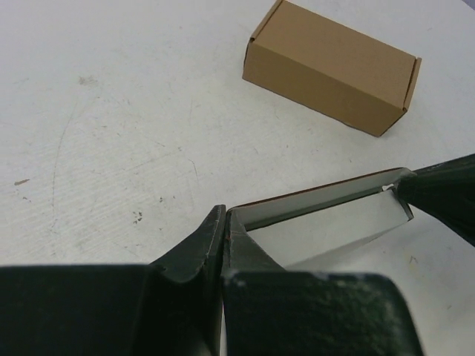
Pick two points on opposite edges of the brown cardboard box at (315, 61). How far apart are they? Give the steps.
Physical span ≈ 18.1 cm
Endpoints: (252, 35), (410, 102)
Span in the image = √((410 − 252)² + (102 − 35)²) = 172 px
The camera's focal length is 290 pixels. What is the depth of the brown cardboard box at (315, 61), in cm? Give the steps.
Depth = focal length × physical span / span in the image = 290 × 18.1 / 172 = 30.5 cm
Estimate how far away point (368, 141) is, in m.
0.34
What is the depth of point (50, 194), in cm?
26.0
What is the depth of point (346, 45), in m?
0.33
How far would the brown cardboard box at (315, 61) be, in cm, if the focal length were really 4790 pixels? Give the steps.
Depth = focal length × physical span / span in the image = 4790 × 18.1 / 172 = 504.1 cm
